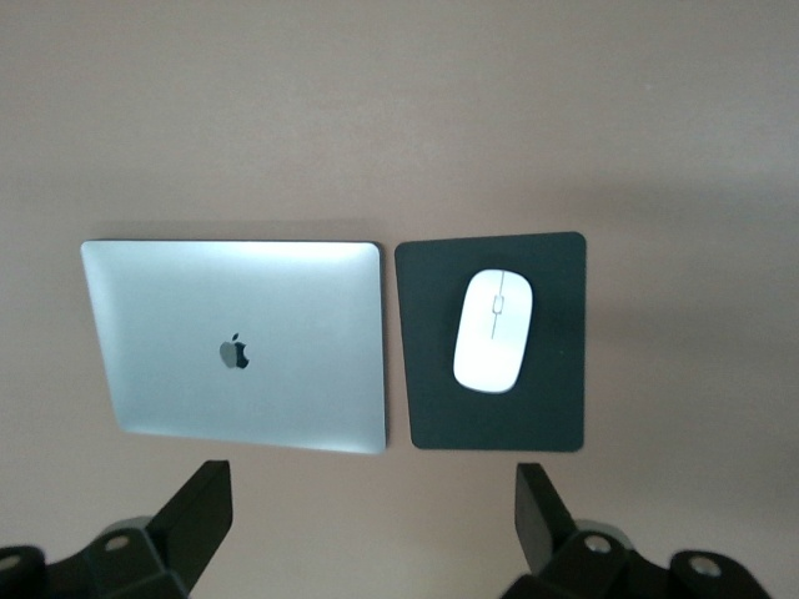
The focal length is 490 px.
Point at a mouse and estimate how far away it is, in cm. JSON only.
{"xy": [497, 302], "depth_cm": 41.1}
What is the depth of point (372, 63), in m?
0.40
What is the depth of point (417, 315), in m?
0.45
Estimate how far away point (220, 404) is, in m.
0.50
